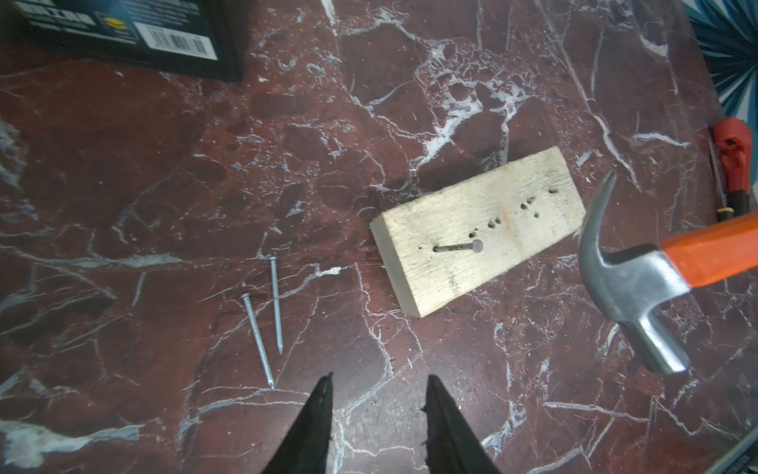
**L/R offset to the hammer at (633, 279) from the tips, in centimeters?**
13.8 centimeters right.

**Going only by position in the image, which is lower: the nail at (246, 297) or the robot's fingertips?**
The robot's fingertips.

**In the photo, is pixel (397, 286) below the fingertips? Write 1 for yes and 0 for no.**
0.

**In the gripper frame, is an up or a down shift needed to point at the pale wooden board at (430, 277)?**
Down.

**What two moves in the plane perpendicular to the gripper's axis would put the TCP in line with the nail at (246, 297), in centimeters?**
9.8 centimeters left, then 3.9 centimeters down.

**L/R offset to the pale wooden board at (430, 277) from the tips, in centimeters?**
4.0 centimeters right.

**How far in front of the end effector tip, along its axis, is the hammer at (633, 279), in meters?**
Around 0.056 meters.

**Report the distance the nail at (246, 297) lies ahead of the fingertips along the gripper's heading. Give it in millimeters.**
Around 95 millimeters.

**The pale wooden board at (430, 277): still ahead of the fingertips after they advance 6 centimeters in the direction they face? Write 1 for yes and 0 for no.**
1

